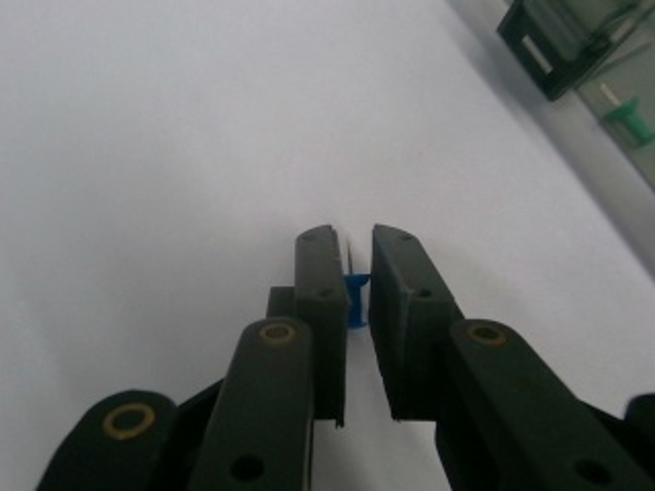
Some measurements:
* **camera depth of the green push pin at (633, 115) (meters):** 0.114
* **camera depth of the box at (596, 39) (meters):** 0.104
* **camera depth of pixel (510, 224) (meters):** 0.123
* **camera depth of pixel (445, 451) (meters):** 0.073
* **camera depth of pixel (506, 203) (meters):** 0.125
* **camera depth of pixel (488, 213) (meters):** 0.124
